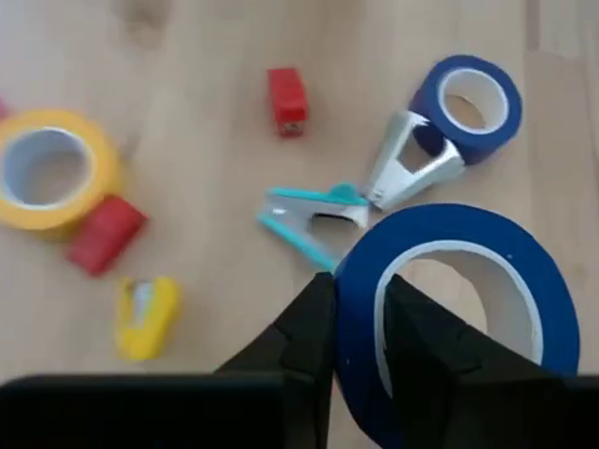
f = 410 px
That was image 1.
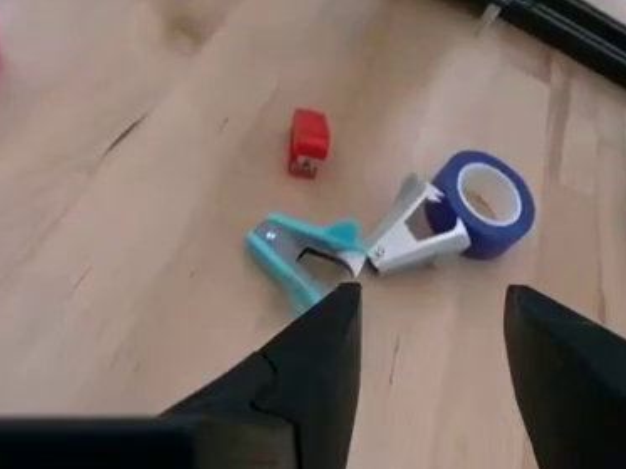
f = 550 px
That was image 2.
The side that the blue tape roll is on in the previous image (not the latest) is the right.
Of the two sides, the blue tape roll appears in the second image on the right.
